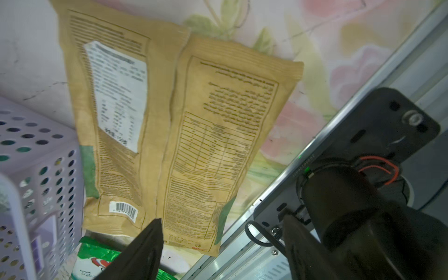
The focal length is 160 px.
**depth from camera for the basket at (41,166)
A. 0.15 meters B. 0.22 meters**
A

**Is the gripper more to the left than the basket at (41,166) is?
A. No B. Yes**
A

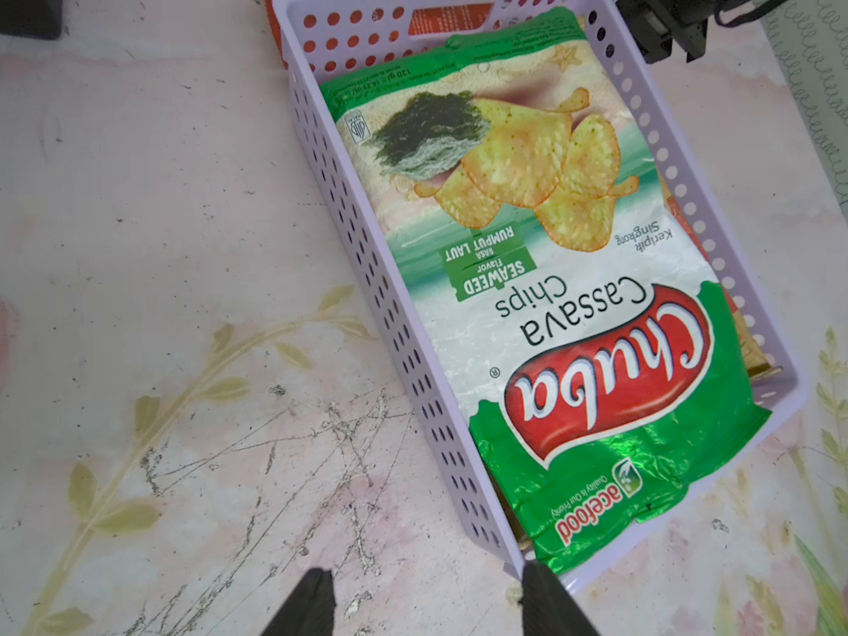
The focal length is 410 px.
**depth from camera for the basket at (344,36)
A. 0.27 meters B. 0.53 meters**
A

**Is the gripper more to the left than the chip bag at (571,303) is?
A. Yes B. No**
A

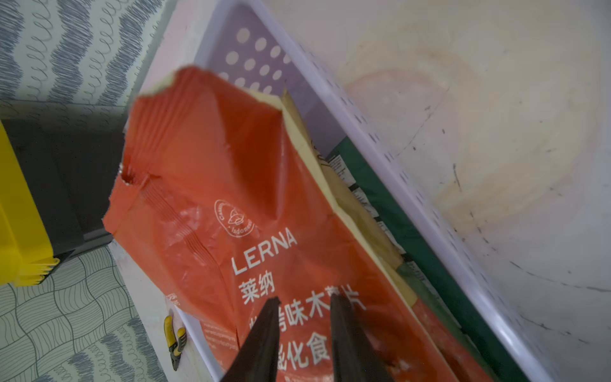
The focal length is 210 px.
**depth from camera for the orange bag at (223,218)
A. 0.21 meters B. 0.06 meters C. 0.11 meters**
C

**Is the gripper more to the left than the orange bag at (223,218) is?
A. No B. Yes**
A

